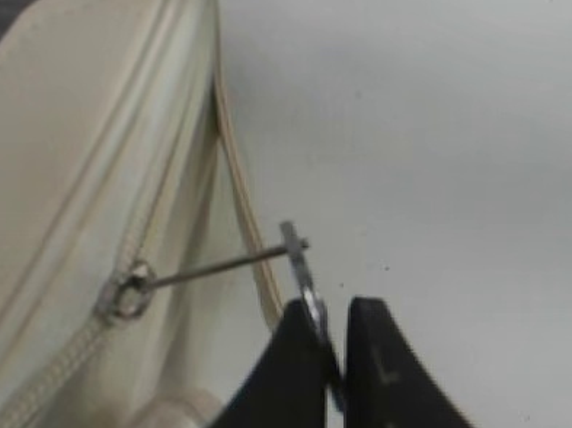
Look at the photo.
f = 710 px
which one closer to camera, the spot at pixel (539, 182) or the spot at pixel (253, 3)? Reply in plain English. The spot at pixel (539, 182) is nearer.
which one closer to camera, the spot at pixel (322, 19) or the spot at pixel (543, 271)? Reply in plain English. The spot at pixel (543, 271) is nearer.
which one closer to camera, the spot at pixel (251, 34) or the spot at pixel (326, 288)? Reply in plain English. The spot at pixel (326, 288) is nearer.
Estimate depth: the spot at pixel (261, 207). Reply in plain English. That's 264 millimetres.
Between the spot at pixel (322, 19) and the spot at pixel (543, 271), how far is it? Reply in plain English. It comes to 134 millimetres.
